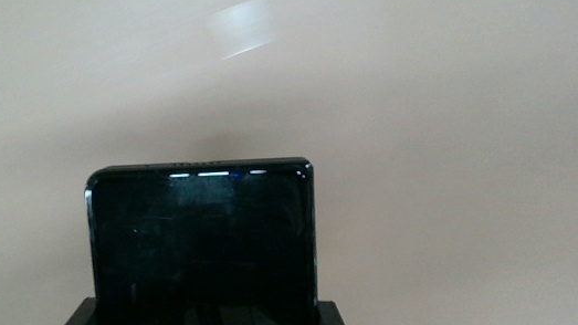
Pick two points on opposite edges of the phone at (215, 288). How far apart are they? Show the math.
True span ~ 7.0 cm
Edges: (96, 293), (317, 285)
Span in the image = sqrt((317 - 96)**2 + (293 - 285)**2) = 221 px
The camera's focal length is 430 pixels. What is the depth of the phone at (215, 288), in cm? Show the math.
Distance from the camera = focal length * true span / span in the image = 430 * 7.0 / 221 = 13.6 cm
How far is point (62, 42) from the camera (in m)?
0.280
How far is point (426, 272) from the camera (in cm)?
34.6
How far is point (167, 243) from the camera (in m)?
0.132
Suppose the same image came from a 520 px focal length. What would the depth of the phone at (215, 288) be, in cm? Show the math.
Distance from the camera = focal length * true span / span in the image = 520 * 7.0 / 221 = 16.5 cm
